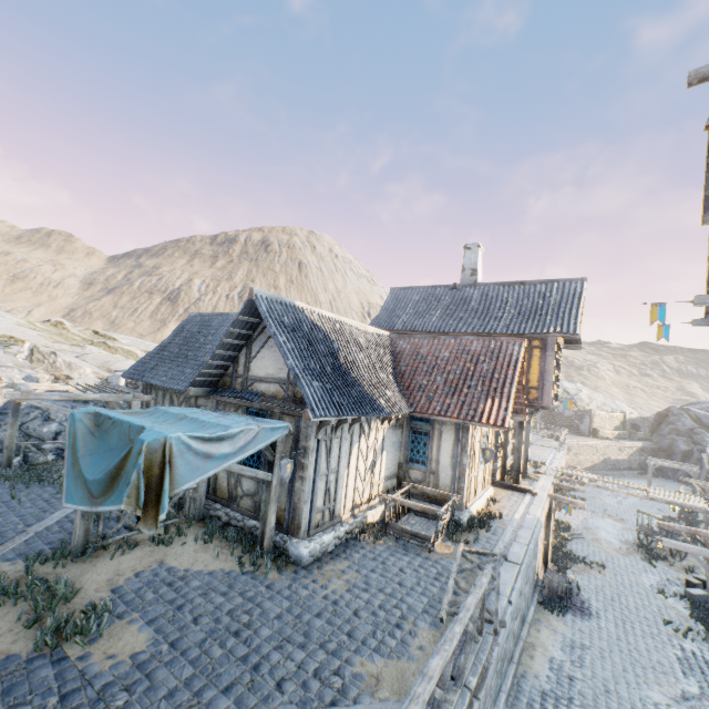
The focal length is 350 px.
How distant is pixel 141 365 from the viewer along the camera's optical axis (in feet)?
45.8

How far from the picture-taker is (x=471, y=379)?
40.8ft

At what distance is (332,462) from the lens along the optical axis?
936 centimetres

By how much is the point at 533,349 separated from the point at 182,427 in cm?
1427

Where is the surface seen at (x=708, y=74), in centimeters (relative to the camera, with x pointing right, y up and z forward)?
(874, 691, 876)

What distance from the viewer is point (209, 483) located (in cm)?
1042

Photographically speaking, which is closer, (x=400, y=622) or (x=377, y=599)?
(x=400, y=622)

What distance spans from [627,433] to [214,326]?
160ft

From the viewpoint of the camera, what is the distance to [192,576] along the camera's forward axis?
7.28 meters

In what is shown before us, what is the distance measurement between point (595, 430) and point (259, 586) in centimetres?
4449

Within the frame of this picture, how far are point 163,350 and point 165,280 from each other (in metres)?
75.7

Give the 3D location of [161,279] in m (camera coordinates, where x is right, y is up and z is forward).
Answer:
(-43.59, 16.86, 79.94)

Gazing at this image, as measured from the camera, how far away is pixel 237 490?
9.79m

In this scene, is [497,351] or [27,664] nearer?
[27,664]

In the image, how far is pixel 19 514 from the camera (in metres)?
9.11

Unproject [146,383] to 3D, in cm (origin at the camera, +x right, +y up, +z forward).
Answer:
(-804, -114, 1372)

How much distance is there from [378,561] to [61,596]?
623 cm

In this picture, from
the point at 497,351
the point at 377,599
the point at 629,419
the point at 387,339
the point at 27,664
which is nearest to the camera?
the point at 27,664

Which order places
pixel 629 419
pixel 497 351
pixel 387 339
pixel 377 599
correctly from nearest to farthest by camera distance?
pixel 377 599 → pixel 497 351 → pixel 387 339 → pixel 629 419

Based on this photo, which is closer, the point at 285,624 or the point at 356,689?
the point at 356,689

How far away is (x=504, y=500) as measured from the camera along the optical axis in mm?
14430

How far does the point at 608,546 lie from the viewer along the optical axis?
18922mm

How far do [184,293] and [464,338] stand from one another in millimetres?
74004
